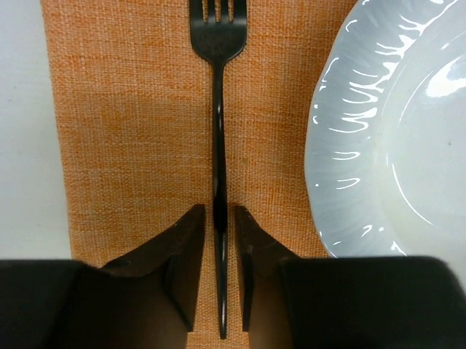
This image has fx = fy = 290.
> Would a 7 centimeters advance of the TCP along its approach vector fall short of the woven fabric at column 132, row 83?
No
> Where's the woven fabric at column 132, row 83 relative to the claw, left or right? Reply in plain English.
The side of the gripper that the woven fabric at column 132, row 83 is on is the left.
